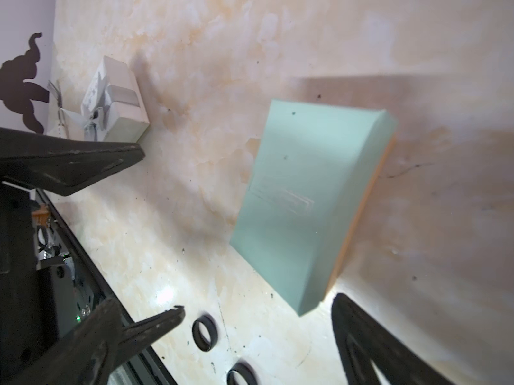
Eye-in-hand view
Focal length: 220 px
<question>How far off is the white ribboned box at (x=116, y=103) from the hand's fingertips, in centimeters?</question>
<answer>About 19.2 centimeters straight-line.</answer>
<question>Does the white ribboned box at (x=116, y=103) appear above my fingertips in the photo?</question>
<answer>Yes.</answer>
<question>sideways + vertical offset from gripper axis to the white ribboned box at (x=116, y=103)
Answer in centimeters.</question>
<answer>Move 10.4 centimeters left and 6.1 centimeters up.</answer>
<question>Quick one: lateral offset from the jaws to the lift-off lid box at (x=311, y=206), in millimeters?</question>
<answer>Should be 33 millimeters right.</answer>
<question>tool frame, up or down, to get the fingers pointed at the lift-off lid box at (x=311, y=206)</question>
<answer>The gripper should go up.</answer>
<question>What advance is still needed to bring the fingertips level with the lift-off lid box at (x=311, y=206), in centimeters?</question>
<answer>Approx. 1.1 centimeters.</answer>
